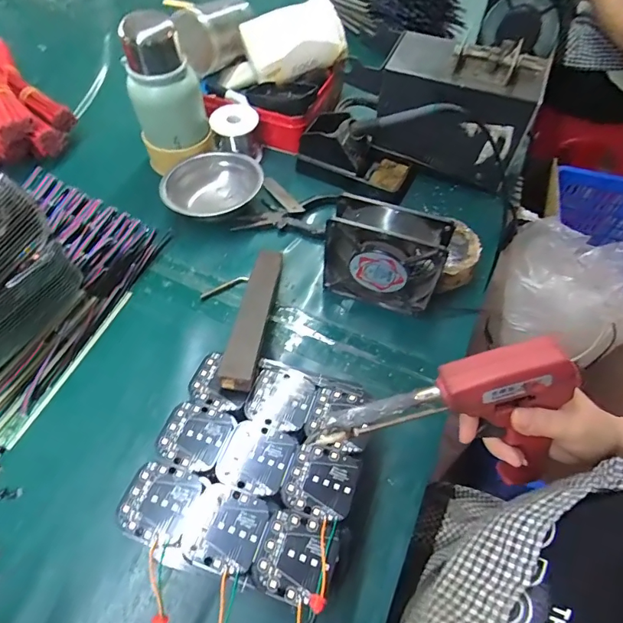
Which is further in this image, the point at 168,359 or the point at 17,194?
the point at 168,359

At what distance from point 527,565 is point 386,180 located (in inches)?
18.48

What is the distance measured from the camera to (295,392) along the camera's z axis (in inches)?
15.01

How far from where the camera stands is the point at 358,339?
0.480 m

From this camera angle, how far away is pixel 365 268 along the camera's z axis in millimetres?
453

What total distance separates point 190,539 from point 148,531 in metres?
0.032

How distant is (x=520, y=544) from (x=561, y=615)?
0.038 metres

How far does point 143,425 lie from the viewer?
43.4 cm

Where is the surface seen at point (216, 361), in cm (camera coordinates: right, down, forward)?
(-8.7, 4.6, 39.6)

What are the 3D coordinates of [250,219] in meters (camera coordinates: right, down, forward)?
(-0.080, -0.121, 0.564)

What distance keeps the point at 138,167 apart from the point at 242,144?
0.199 m

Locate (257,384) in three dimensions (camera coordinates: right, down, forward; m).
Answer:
(-0.048, 0.065, 0.386)

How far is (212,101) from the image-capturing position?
609 millimetres

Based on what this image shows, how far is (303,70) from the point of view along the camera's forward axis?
2.141ft

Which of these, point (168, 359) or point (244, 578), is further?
point (168, 359)

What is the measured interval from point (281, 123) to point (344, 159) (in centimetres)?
10.9

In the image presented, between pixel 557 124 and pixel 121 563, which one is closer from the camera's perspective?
pixel 121 563

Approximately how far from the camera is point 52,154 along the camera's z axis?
595mm

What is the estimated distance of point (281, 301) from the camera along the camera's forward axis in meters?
0.506

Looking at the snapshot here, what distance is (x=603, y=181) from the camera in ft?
3.899

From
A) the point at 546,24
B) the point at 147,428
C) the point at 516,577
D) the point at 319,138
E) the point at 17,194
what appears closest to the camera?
the point at 516,577

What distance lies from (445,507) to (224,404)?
30.4 centimetres

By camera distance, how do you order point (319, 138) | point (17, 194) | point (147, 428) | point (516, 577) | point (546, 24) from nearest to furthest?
point (516, 577), point (17, 194), point (147, 428), point (319, 138), point (546, 24)
